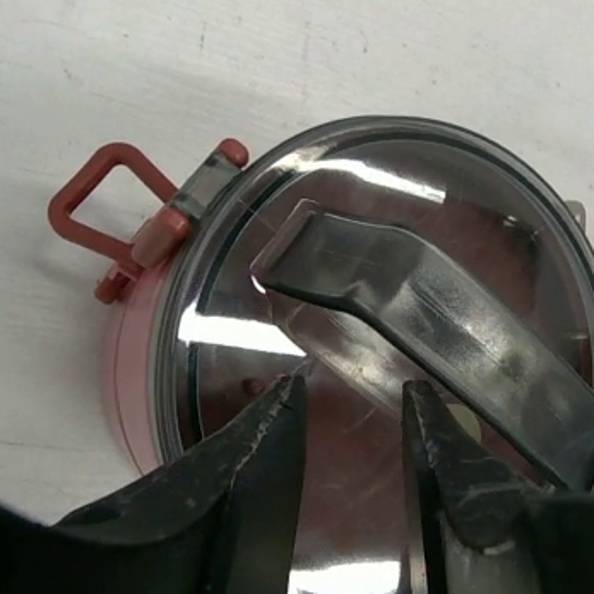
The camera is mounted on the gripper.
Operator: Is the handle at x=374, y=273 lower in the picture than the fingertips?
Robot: No
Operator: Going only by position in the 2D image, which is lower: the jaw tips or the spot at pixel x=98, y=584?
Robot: The spot at pixel x=98, y=584
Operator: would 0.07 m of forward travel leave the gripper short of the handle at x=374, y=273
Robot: No
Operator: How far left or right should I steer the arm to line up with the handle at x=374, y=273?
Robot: Right 0.004 m
